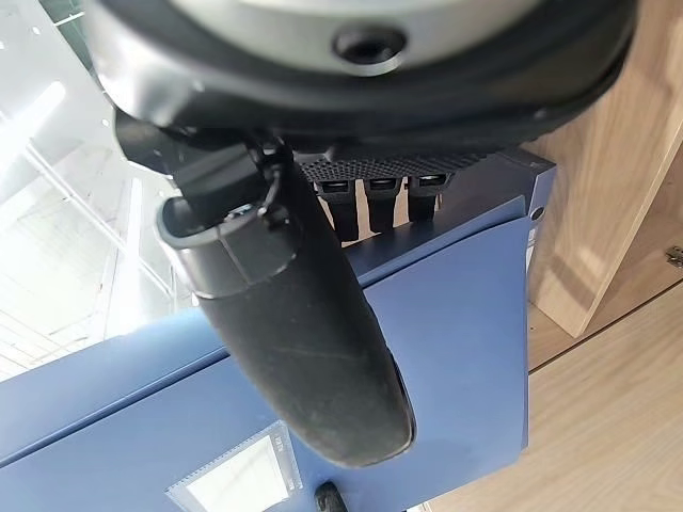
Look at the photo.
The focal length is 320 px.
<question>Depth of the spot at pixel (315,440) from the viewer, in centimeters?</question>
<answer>9 centimeters</answer>
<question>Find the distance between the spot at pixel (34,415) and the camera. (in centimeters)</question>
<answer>12 centimeters</answer>
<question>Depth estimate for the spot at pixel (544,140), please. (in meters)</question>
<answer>0.46 meters</answer>
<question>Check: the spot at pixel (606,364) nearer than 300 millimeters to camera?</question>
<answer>nope</answer>
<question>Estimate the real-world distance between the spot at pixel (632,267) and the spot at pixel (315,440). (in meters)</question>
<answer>0.77 meters</answer>
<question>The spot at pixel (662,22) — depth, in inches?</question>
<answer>11 inches</answer>
